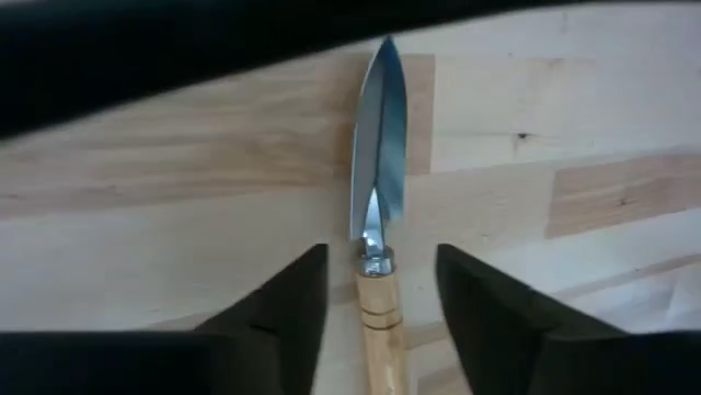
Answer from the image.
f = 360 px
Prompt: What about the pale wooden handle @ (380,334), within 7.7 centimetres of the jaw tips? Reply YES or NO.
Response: YES

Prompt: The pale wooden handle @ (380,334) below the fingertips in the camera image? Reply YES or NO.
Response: YES.

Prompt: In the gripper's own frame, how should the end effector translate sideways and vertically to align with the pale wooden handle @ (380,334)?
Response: The gripper should go 0.1 inches right and 2.0 inches down.

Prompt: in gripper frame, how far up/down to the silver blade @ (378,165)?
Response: In gripper coordinates, the vertical correction needed to align with the silver blade @ (378,165) is 0.9 inches up.

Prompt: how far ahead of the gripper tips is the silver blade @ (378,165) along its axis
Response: Still 1.2 inches.

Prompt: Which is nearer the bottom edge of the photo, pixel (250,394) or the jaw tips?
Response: Pixel (250,394) is closer to the bottom edge than the jaw tips.

